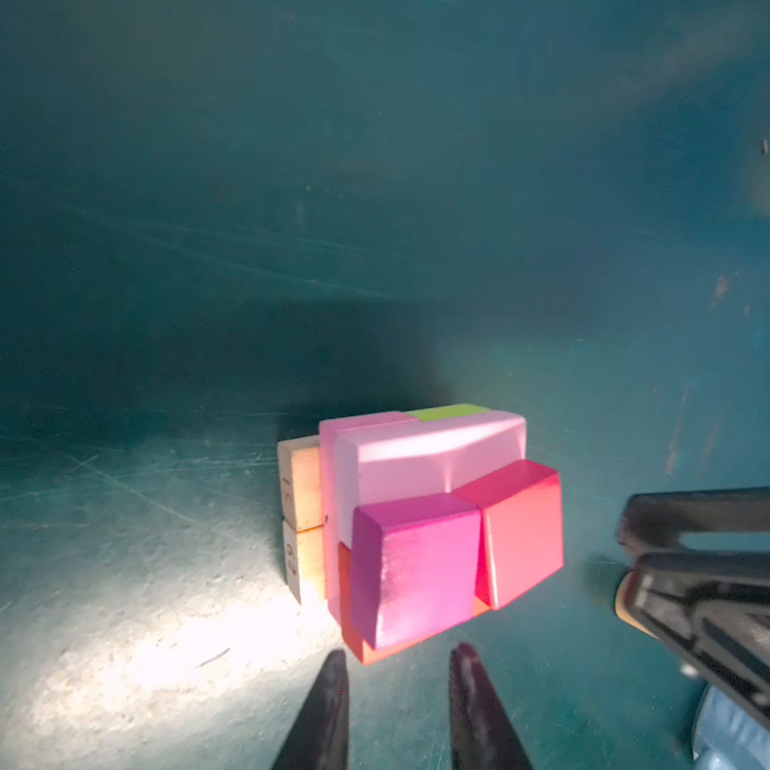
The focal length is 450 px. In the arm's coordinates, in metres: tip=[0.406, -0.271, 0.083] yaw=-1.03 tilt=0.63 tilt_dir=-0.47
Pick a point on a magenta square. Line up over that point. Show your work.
Magenta square: at (414, 568)
Spot straight below the gripper: (354, 616)
Error right in the picture ≈ 0.013 m
Error up in the picture ≈ 0.011 m
Picture right, in the arm's axes = (cos(yaw), sin(yaw)) = (cos(-1.03), sin(-1.03)) = (0.515, -0.857)
Picture up, in the arm's axes = (-sin(yaw), cos(yaw)) = (0.857, 0.515)
Move = error right · picture right + error up · picture up = 0.013 · (0.515, -0.857) + 0.011 · (0.857, 0.515) = (0.016, -0.005) m
Target = tip + move = (0.406, -0.271) + (0.016, -0.005) = (0.422, -0.276) m
Distance to move = √(0.016² + (-0.005)²) = 0.017 m
Lined up before the move (within 0.02 m)? 0.017 < 0.02, so yes
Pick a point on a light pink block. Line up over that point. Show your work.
Light pink block: at (432, 454)
Spot straight below the gripper: (354, 616)
Error right in the picture ≈ 0.028 m
Error up in the picture ≈ 0.032 m
Picture right, in the arm's axes = (cos(yaw), sin(yaw)) = (cos(-1.03), sin(-1.03)) = (0.515, -0.857)
Picture up, in the arm's axes = (-sin(yaw), cos(yaw)) = (0.857, 0.515)
Move = error right · picture right + error up · picture up = 0.028 · (0.515, -0.857) + 0.032 · (0.857, 0.515) = (0.042, -0.008) m
Target = tip + move = (0.406, -0.271) + (0.042, -0.008) = (0.448, -0.279) m
Distance to move = √(0.042² + (-0.008)²) = 0.043 m
Lined up before the move (within 0.02 m)? 0.043 ≥ 0.02, so no
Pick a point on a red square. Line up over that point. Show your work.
Red square: at (523, 530)
Spot straight below the gripper: (354, 616)
Error right in the picture ≈ 0.049 m
Error up in the picture ≈ 0.012 m
Picture right, in the arm's axes = (cos(yaw), sin(yaw)) = (cos(-1.03), sin(-1.03)) = (0.515, -0.857)
Picture up, in the arm's axes = (-sin(yaw), cos(yaw)) = (0.857, 0.515)
Move = error right · picture right + error up · picture up = 0.049 · (0.515, -0.857) + 0.012 · (0.857, 0.515) = (0.036, -0.036) m
Target = tip + move = (0.406, -0.271) + (0.036, -0.036) = (0.442, -0.307) m
Distance to move = √(0.036² + (-0.036)²) = 0.051 m
Lined up before the move (within 0.02 m)? 0.051 ≥ 0.02, so no
